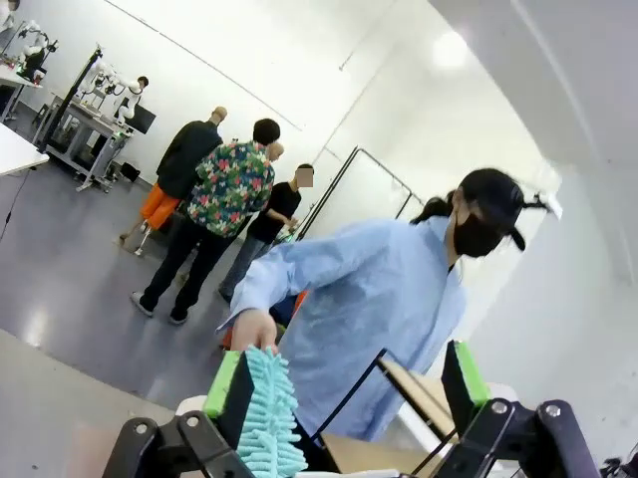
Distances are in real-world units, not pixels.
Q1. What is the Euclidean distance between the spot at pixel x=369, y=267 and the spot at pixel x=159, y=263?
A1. 3.71 metres

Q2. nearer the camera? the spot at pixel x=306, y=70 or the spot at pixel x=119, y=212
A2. the spot at pixel x=119, y=212

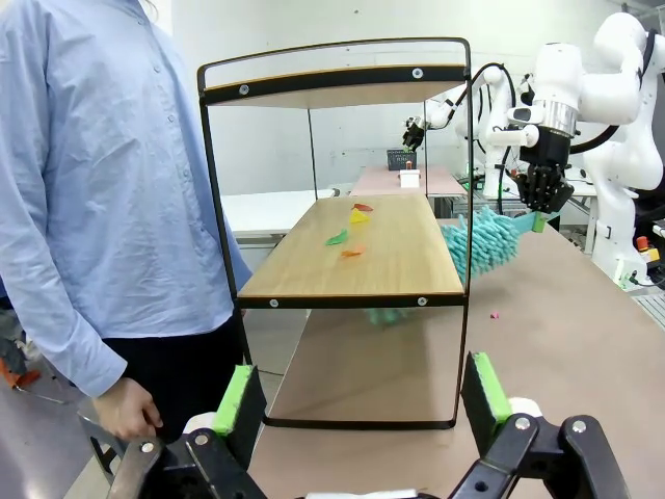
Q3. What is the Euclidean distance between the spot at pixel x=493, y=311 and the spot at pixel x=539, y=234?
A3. 0.46 metres

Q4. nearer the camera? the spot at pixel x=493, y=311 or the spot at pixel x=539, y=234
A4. the spot at pixel x=493, y=311

